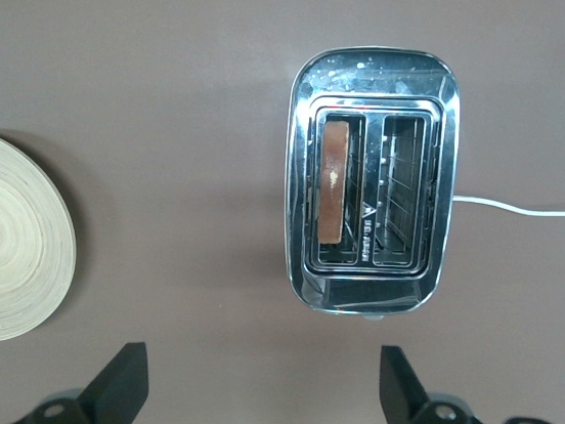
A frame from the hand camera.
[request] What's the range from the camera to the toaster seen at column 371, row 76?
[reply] 34.1 cm
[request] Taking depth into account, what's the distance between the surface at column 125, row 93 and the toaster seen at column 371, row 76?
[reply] 34.8 cm
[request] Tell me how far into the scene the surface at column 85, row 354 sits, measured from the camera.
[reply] 61.9 cm
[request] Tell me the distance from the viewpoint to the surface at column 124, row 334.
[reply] 60.8 cm
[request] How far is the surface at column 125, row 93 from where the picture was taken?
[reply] 53.3 cm
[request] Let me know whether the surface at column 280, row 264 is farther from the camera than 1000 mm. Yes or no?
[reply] no
